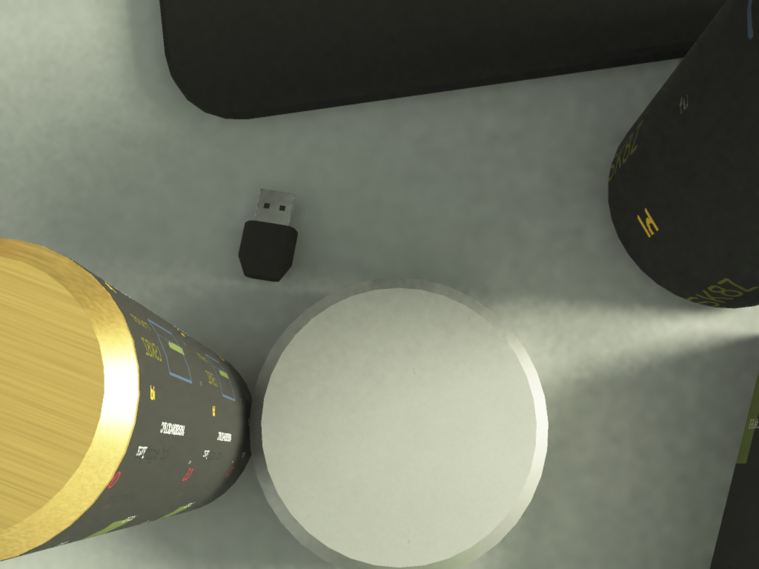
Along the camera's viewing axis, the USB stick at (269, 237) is 0.258 meters out.
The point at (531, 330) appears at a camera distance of 0.261 meters.
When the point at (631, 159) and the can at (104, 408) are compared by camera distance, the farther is the point at (631, 159).
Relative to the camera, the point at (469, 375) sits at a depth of 0.223 meters.
